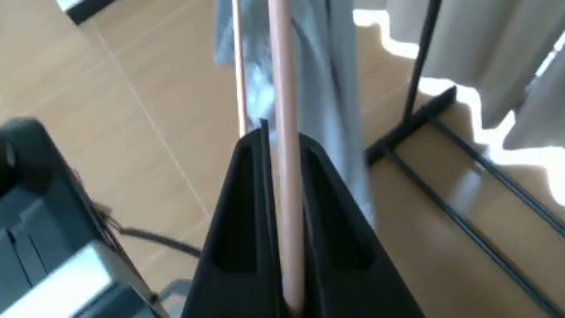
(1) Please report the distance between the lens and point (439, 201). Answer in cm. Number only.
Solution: 111
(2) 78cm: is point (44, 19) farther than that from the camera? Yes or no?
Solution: Yes.
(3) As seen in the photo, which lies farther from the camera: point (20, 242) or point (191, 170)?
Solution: point (191, 170)
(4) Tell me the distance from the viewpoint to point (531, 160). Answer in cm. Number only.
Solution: 111
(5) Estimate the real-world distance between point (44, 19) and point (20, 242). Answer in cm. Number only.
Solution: 170
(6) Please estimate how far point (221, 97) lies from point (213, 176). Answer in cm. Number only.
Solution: 28
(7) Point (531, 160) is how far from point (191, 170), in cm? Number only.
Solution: 95
